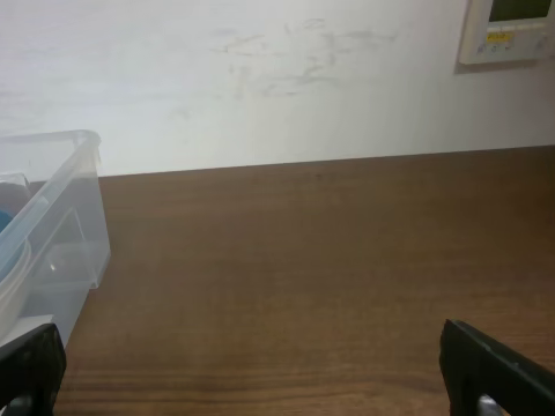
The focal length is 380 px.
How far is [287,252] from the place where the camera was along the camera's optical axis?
1.361 feet

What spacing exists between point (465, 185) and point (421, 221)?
127 mm

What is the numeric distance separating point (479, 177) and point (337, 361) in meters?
0.398

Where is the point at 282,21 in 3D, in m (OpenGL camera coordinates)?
(0.007, 0.262, -0.527)

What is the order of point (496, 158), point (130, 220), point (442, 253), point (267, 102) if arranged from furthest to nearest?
point (496, 158)
point (267, 102)
point (130, 220)
point (442, 253)

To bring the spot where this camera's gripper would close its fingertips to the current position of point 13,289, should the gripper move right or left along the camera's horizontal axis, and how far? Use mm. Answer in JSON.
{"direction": "left", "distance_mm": 148}

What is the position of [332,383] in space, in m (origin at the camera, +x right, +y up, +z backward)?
(0.039, -0.127, -0.276)

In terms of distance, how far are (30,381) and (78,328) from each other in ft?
0.919

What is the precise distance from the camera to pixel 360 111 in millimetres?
599

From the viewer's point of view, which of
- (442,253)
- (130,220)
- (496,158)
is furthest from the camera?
(496,158)

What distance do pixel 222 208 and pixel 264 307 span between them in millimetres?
193

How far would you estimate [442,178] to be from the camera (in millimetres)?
563

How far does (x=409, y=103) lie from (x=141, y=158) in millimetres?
436

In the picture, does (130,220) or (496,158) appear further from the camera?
(496,158)

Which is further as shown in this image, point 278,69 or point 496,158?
point 496,158

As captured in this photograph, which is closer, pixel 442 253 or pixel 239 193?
pixel 442 253

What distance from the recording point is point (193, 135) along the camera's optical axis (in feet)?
1.947

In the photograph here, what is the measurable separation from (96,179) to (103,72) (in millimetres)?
256

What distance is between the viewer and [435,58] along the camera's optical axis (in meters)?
0.570

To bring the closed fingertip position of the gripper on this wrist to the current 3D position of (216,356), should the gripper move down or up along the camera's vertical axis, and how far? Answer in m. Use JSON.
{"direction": "down", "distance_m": 0.084}

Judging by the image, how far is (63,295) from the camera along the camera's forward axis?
0.309 metres

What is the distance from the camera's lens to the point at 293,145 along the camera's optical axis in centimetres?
61.6

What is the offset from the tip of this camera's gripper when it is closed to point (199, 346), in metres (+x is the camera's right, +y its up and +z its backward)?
(-0.055, -0.079, -0.210)

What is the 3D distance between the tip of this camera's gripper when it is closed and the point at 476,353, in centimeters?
5.3

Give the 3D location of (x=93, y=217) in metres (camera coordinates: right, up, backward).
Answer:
(-0.184, -0.010, -0.359)

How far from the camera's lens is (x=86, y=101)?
552 mm

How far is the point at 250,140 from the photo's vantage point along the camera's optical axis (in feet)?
1.988
